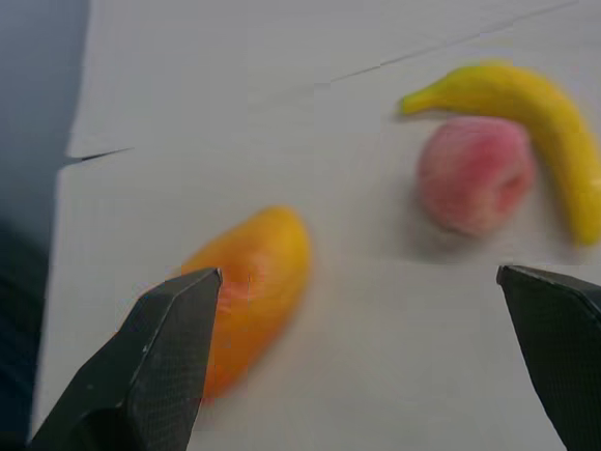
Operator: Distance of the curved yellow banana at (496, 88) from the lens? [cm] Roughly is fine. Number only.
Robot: 25
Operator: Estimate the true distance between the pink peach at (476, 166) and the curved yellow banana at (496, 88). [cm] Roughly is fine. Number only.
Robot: 9
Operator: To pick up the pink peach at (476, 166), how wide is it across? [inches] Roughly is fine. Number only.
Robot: 2
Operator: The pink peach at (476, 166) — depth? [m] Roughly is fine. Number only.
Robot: 0.19
